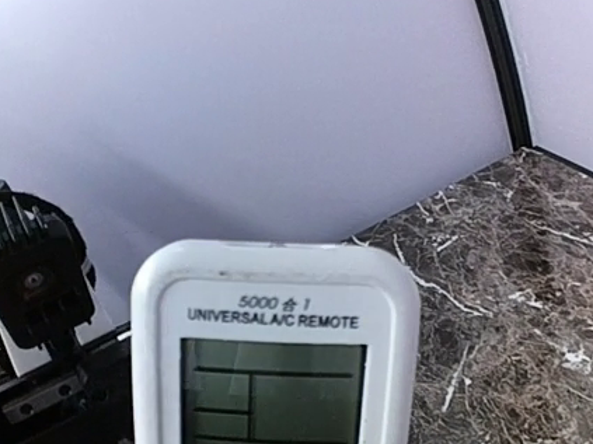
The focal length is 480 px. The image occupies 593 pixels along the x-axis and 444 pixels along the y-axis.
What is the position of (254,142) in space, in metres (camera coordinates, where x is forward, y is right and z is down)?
(0.701, -0.062, -0.118)

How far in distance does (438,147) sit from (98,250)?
0.58 meters

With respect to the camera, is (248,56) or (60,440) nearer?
(60,440)

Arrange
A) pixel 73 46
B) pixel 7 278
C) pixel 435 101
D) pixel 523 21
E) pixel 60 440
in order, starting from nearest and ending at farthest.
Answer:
pixel 7 278 < pixel 60 440 < pixel 73 46 < pixel 523 21 < pixel 435 101

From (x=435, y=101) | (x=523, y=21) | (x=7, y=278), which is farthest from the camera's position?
(x=435, y=101)

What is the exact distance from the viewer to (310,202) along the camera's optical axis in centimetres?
76.0

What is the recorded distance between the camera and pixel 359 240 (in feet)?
2.42

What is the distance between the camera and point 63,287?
0.518ft

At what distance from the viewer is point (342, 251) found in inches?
3.23

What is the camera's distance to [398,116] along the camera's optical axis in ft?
2.45

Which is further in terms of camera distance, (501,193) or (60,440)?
(501,193)

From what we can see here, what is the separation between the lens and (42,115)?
0.61 metres

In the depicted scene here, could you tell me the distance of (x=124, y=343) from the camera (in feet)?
0.65

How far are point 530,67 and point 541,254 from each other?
34.3 cm

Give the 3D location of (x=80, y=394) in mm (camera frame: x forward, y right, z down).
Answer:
(189, -95, 77)

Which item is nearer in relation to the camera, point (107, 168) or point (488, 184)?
point (107, 168)

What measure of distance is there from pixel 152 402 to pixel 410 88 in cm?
73.2

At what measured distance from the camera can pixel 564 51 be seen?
1.972 feet

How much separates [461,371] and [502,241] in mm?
216

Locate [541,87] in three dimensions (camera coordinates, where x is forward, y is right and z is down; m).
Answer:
(0.697, 0.403, -0.218)

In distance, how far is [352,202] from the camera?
779mm

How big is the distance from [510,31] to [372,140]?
30.6 centimetres

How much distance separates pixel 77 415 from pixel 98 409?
0.01 metres
